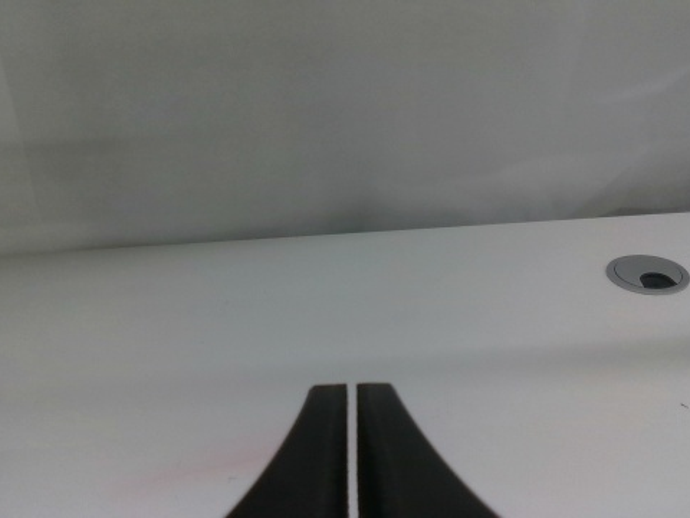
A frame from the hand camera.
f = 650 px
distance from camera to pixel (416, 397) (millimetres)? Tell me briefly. Looking through the camera, pixel (416, 397) is about 384 mm away.
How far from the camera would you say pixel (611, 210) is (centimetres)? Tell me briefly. Pixel (611, 210) has a depth from the camera of 62.0 cm.
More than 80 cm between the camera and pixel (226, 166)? No
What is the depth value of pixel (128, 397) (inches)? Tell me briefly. Seen from the camera, pixel (128, 397) lies at a depth of 15.9 in.
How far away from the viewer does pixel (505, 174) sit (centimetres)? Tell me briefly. Along the camera's viewing axis, pixel (505, 174) is 59.2 cm out.
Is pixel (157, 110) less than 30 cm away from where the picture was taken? No
